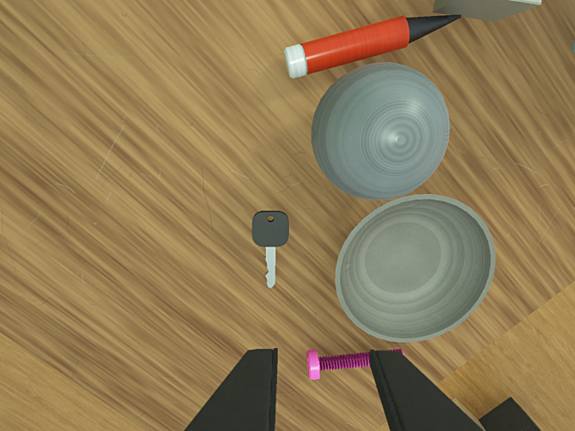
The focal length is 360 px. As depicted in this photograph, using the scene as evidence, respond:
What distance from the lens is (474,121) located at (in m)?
0.215

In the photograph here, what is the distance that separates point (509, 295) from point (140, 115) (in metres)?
0.269

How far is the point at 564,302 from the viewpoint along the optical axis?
120.8cm

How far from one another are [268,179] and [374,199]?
70 mm

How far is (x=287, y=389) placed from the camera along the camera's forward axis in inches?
10.45

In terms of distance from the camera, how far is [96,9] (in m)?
0.187

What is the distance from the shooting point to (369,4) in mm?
194

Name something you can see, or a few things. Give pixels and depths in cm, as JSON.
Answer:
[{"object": "ball", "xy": [380, 131], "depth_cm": 14.9}, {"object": "bowl", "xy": [415, 268], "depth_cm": 23.8}, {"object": "bolt", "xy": [336, 361], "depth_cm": 24.6}, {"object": "marker", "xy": [360, 43], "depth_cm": 18.5}, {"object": "key", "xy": [270, 237], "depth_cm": 22.6}]

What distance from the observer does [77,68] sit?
0.195 metres

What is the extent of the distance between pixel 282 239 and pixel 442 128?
0.371 feet

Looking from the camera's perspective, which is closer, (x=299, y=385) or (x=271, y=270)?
(x=271, y=270)

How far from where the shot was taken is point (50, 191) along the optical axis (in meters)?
0.213

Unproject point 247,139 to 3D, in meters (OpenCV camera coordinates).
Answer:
(-0.023, -0.045, 0.211)

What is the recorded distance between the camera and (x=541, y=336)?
1.244m

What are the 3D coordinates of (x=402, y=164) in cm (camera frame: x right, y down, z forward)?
(4.9, -2.2, 15.4)

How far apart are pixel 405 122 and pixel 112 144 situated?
161 mm

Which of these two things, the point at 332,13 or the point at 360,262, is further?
the point at 360,262
